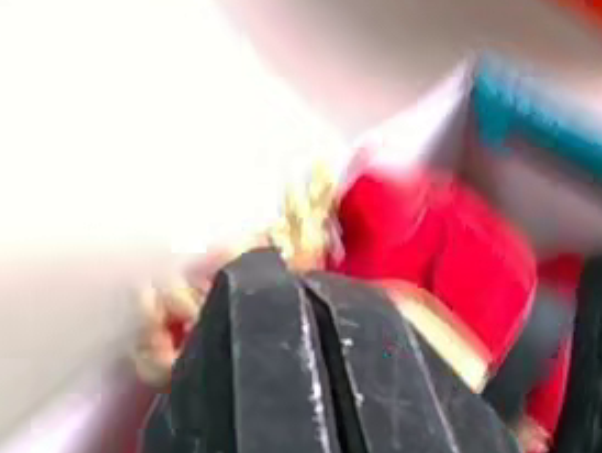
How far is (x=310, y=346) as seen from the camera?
0.241 ft

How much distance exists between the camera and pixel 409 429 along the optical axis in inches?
2.67

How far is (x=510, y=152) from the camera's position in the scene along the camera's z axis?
0.317 m

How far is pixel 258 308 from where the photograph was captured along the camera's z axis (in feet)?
0.253

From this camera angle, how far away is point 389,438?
0.218 feet

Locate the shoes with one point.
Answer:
[429,240]

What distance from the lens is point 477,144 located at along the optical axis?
329 mm

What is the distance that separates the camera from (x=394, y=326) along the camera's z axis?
7.9 cm

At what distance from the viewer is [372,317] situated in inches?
3.15
